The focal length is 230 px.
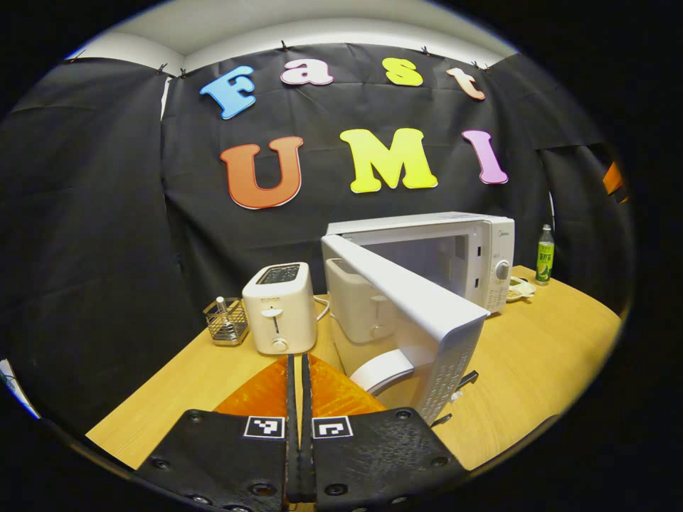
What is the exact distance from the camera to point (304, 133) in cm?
70.6

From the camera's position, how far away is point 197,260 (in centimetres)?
70.8

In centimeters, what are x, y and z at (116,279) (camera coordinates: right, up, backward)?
(-69.0, -8.4, -44.2)

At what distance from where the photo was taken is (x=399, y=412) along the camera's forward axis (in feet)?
0.22

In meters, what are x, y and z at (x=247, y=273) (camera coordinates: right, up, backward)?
(-0.329, -0.070, -0.747)

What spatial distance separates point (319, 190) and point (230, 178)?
1.053 feet

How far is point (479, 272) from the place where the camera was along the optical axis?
0.41m

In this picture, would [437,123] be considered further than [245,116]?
Yes

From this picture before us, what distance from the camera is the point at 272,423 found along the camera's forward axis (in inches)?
2.29

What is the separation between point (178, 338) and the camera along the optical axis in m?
0.65

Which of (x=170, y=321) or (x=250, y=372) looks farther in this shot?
(x=170, y=321)

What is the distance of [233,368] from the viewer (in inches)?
13.44

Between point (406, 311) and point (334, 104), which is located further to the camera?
point (334, 104)

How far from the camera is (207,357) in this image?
0.37 meters

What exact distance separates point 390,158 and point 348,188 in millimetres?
210

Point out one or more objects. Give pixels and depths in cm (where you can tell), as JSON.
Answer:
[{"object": "white toaster", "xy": [278, 307], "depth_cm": 37.0}, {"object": "small wire basket", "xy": [226, 321]}]

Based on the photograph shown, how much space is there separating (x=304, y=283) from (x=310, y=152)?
566 mm

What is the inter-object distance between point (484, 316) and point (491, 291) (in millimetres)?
395
